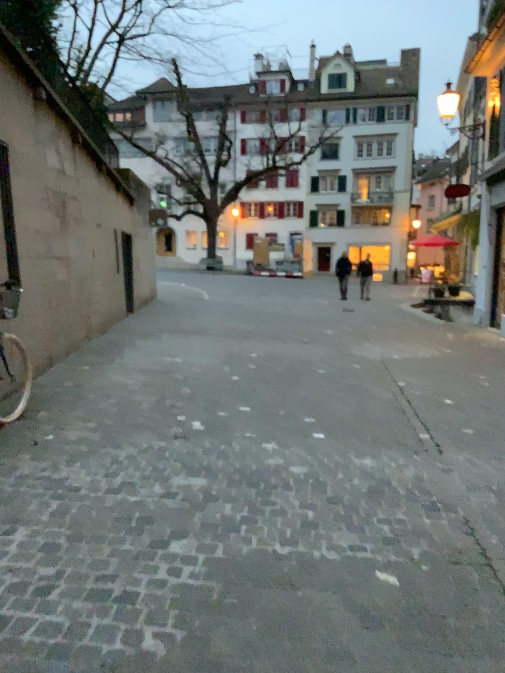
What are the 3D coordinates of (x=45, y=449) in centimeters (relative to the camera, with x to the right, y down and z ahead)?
(-140, 82, 381)

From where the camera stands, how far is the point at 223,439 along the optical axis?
4207mm

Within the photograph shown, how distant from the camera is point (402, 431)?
4574 millimetres

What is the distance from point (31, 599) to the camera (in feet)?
7.17

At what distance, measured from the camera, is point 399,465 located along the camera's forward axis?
3826 millimetres

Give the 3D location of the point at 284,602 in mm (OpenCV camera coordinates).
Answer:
(130, 1087, 2238)

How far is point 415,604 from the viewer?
2.25 metres

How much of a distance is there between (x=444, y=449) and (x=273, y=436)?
127 centimetres

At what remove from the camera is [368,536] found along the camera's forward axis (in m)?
2.80

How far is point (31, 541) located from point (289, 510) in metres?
1.31

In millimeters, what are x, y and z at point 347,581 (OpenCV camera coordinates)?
(408, 1074, 2396)

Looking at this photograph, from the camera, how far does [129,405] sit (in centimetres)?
500

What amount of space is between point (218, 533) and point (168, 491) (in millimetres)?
560

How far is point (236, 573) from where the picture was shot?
95.3 inches

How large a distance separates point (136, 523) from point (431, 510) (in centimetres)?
161

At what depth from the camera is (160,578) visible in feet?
7.72
